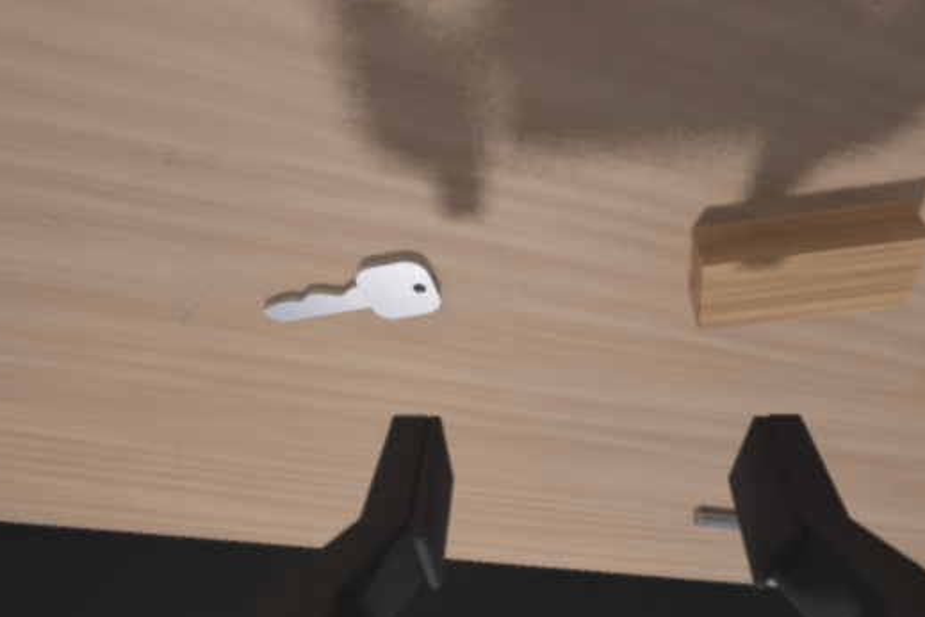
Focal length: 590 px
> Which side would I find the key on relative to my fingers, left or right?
left
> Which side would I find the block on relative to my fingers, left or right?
right
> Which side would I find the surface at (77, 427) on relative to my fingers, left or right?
left
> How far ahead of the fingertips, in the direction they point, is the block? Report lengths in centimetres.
4.5 cm
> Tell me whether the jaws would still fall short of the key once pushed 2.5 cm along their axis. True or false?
true
